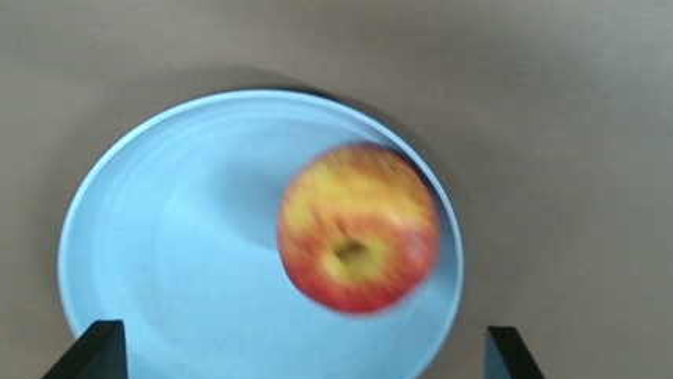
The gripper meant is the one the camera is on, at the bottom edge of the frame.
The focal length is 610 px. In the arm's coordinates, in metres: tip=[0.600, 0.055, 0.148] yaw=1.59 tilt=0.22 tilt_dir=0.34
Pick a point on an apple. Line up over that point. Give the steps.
Apple: pixel (359, 235)
Going straight down, the gripper lands at: (302, 208)
Gap right in the image ~ 0.023 m
Gap up in the image ~ -0.010 m
Image right, in the arm's axes = (cos(yaw), sin(yaw)) = (cos(1.59), sin(1.59)) = (-0.019, 1.000)
Image up, in the arm's axes = (-sin(yaw), cos(yaw)) = (-1.000, -0.019)
Move = gap right * image right + gap up * image up = 0.023 * (-0.019, 1.000) + (-0.010) * (-1.000, -0.019) = (0.010, 0.023) m
New position = tip + move = (0.600, 0.055) + (0.010, 0.023) = (0.610, 0.078) m
Distance to move = sqrt(0.010**2 + 0.023**2) = 0.025 m
Lined up before moving (within 0.02 m)? 0.025 >= 0.02, so no
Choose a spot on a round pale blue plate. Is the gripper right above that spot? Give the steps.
Round pale blue plate: pixel (236, 356)
Going straight down, the gripper lands at: (302, 208)
Gap right in the image ~ -0.042 m
Gap up in the image ~ -0.112 m
Image right, in the arm's axes = (cos(yaw), sin(yaw)) = (cos(1.59), sin(1.59)) = (-0.019, 1.000)
Image up, in the arm's axes = (-sin(yaw), cos(yaw)) = (-1.000, -0.019)
Move = gap right * image right + gap up * image up = -0.042 * (-0.019, 1.000) + (-0.112) * (-1.000, -0.019) = (0.113, -0.040) m
New position = tip + move = (0.600, 0.055) + (0.113, -0.040) = (0.713, 0.015) m
Distance to move = sqrt(0.113**2 + (-0.040)**2) = 0.120 m
Lined up (within 0.02 m)? 0.120 >= 0.02, so no
